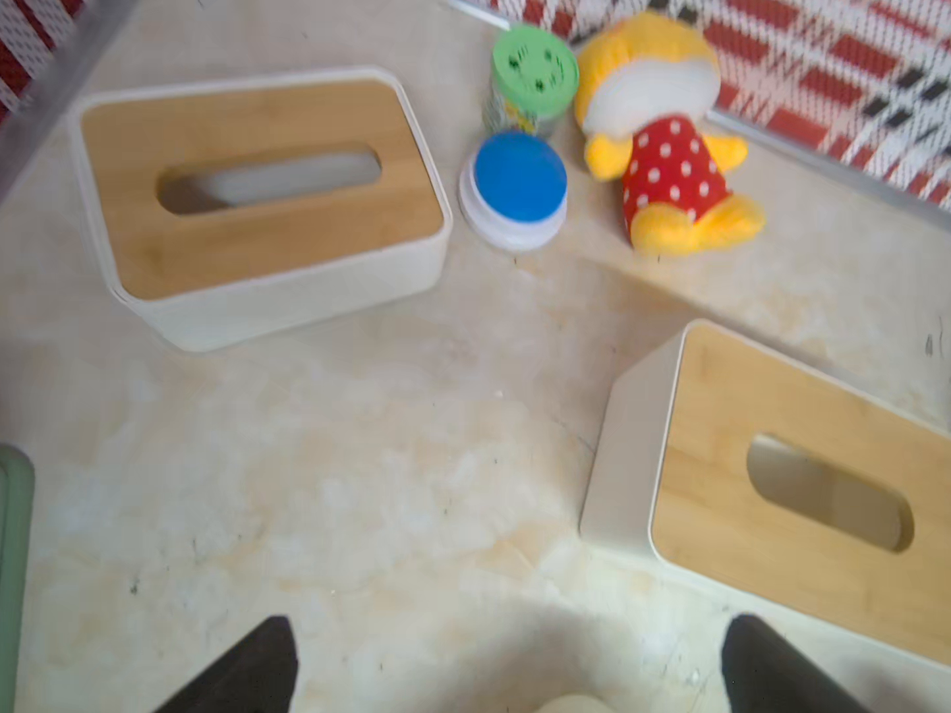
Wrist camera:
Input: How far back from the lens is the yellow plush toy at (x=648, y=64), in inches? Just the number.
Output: 13.0
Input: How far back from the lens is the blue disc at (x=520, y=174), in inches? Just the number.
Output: 13.1
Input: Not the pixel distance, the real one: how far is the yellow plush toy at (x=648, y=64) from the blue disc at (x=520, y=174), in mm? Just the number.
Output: 120
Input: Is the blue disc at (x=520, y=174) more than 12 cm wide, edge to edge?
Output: no
